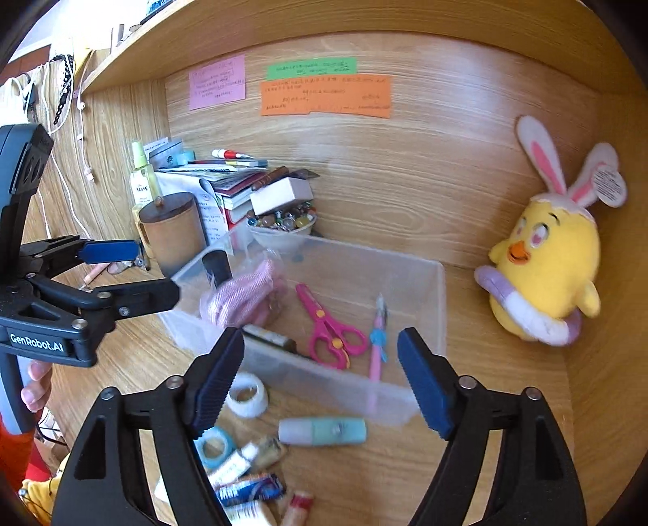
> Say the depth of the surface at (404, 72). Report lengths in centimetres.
24.2 centimetres, roughly.
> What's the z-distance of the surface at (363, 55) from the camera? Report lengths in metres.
Approximately 0.245 metres.
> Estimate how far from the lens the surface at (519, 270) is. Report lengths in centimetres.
Approximately 20.8 centimetres.
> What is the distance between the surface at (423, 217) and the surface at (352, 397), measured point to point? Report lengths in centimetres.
roughly 28.6 centimetres
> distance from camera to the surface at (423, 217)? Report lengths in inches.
Its depth is about 13.9 inches.
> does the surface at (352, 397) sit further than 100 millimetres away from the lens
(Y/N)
Y.
